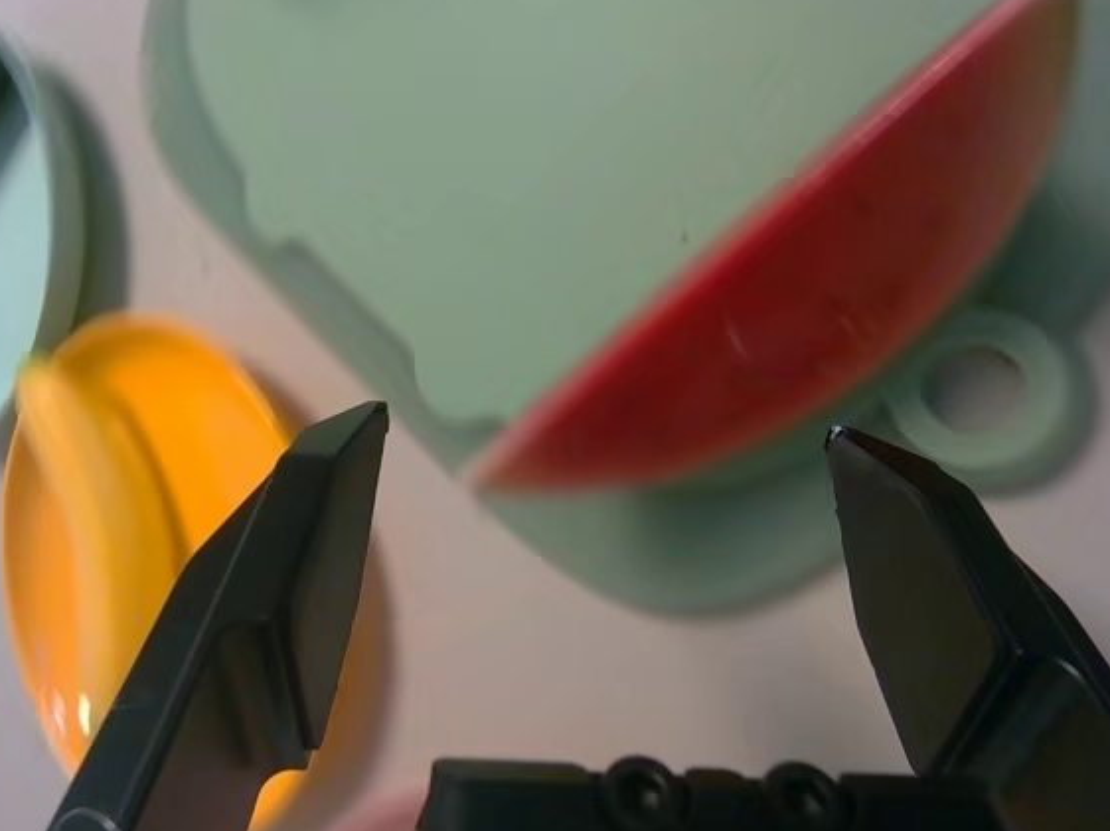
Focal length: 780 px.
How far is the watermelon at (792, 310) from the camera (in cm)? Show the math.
True span ~ 10.9 cm
Opposite edges: (583, 490), (1067, 74)
Span in the image = sqrt((1067 - 583)**2 + (490 - 74)**2) = 638 px
Distance = focal length * true span / span in the image = 780 * 10.9 / 638 = 13.3 cm
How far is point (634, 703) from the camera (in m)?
0.219
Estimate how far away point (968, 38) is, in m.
0.107
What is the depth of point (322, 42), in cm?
27.9
